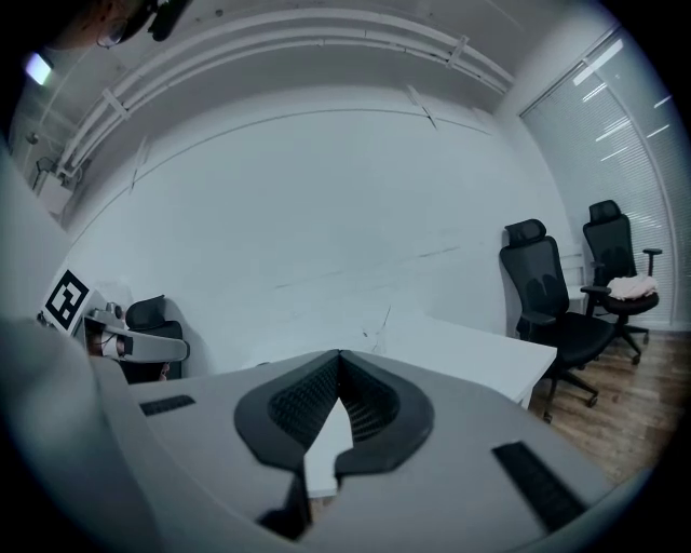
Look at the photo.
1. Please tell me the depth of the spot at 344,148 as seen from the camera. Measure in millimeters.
831 millimeters
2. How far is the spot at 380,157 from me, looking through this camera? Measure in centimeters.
85.1 centimeters
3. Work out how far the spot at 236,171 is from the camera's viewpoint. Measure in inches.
29.4 inches
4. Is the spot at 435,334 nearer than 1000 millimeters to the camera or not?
yes
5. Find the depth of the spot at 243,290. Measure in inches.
27.9 inches
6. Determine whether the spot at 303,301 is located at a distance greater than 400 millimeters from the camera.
yes
